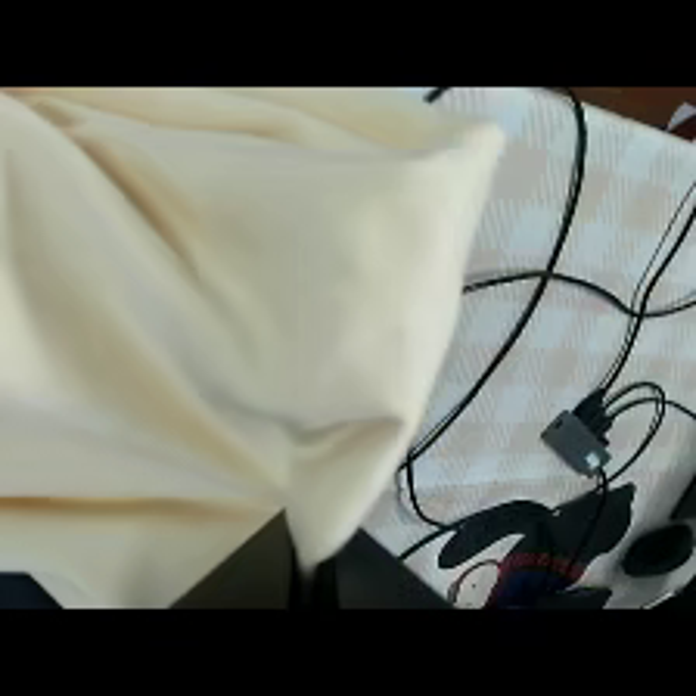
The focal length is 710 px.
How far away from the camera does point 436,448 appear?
1.942 ft

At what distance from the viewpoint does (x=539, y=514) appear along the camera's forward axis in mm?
735

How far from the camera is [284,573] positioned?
6.04 inches

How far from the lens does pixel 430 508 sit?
0.626 m

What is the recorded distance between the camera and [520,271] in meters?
0.543

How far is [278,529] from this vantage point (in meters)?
0.180
